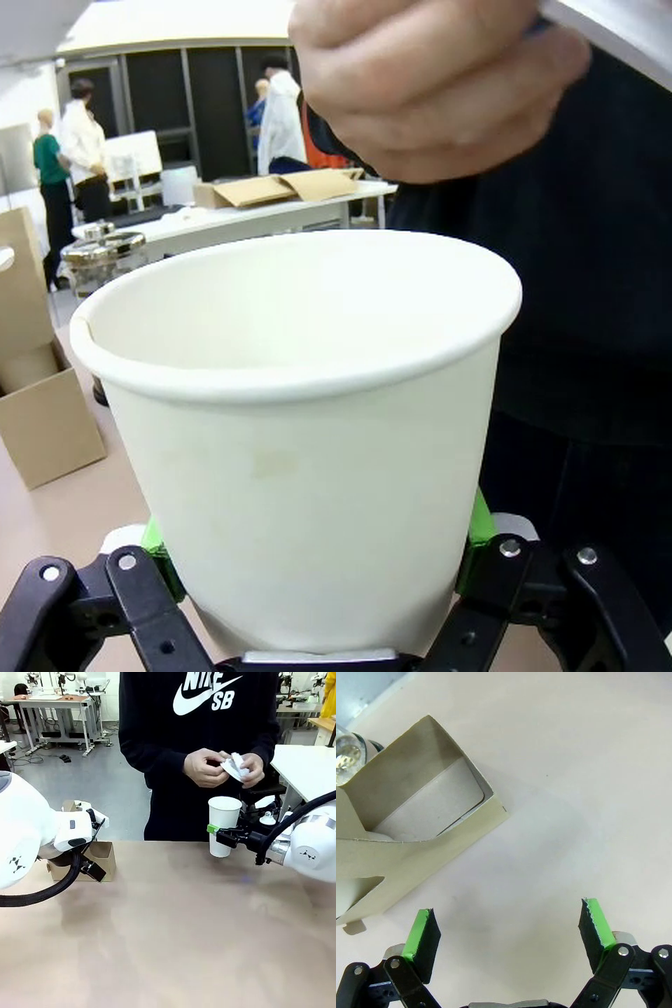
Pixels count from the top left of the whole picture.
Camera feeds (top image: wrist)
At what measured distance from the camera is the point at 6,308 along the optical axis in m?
0.404

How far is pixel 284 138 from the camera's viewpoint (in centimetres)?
340.3

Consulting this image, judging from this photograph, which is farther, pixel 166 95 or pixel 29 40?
pixel 166 95

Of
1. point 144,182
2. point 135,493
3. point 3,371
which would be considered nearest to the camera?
point 135,493

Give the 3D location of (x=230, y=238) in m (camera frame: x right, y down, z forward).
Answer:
(-0.351, -0.328, 1.668)

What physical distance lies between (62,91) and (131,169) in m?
2.064

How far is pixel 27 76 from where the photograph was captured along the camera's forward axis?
15.005 ft

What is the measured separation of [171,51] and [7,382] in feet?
20.821

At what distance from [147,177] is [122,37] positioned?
2165mm

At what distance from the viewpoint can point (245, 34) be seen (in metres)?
5.809

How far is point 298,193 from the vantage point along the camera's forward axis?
177.0 cm

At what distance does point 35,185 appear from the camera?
197.98 inches

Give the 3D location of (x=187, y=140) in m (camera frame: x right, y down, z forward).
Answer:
(-1.845, -2.479, 5.936)

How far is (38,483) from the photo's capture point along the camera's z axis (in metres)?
0.382

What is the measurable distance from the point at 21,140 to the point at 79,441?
5996 millimetres

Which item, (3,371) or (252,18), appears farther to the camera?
(252,18)

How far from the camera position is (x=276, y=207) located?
1.708 meters
